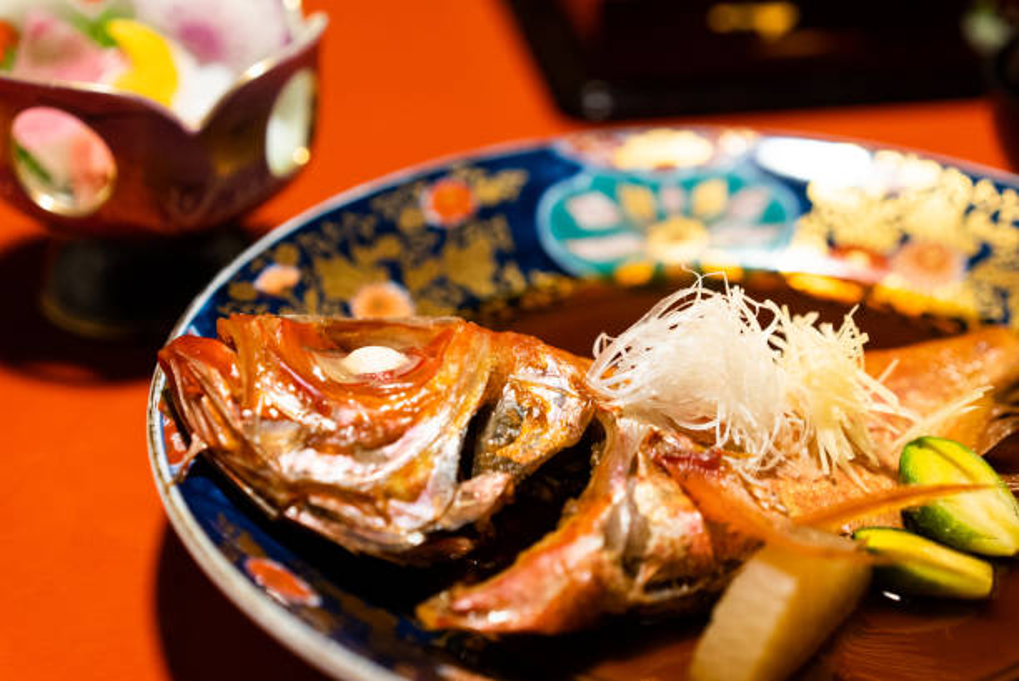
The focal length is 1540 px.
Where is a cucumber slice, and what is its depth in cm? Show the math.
Location: (926, 565)
Edges: (853, 536), (991, 588)
Span in pixels = √((991 - 853)² + (588 - 536)²) = 147 px
Real span ≈ 2.8 cm
Distance = focal length · real span / span in pixels = 1540 · 2.8 / 147 = 29.3 cm
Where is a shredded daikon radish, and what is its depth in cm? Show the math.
Location: (748, 380)
Edges: (595, 343), (944, 417)
Span in pixels = √((944 - 595)² + (417 - 343)²) = 357 px
Real span ≈ 7.3 cm
Distance = focal length · real span / span in pixels = 1540 · 7.3 / 357 = 31.5 cm
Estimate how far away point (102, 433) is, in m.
0.352
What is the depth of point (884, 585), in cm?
30.1
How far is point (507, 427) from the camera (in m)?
0.299
